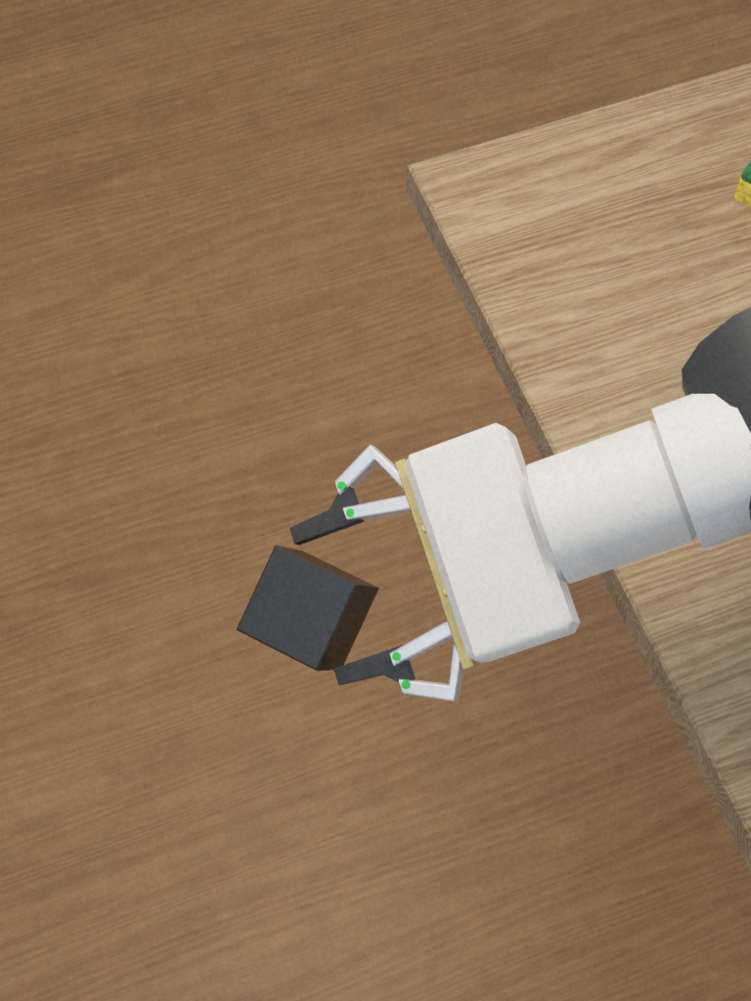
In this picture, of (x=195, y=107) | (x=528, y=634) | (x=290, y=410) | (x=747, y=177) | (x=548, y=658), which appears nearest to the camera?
(x=528, y=634)

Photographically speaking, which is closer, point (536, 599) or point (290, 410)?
point (536, 599)

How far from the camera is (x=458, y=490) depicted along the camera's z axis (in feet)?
2.444

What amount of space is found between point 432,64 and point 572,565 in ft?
5.333

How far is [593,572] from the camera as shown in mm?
737

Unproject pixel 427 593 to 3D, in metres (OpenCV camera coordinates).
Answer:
(0.063, 0.113, 1.799)

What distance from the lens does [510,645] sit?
73.2 centimetres

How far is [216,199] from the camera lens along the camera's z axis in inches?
81.99

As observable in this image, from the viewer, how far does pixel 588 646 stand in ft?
5.797

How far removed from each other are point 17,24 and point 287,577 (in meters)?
1.735

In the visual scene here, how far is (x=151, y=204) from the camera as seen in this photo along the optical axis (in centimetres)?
207.8

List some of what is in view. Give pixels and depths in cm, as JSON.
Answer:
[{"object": "block", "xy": [307, 609], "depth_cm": 75.5}]

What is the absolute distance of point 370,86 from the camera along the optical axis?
2183 mm

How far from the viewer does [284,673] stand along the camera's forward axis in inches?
68.89

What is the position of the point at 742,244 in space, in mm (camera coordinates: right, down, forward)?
(247, -172, 998)

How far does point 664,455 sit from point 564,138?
0.403 meters

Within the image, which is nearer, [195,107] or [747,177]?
[747,177]

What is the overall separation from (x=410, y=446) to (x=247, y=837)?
539 mm
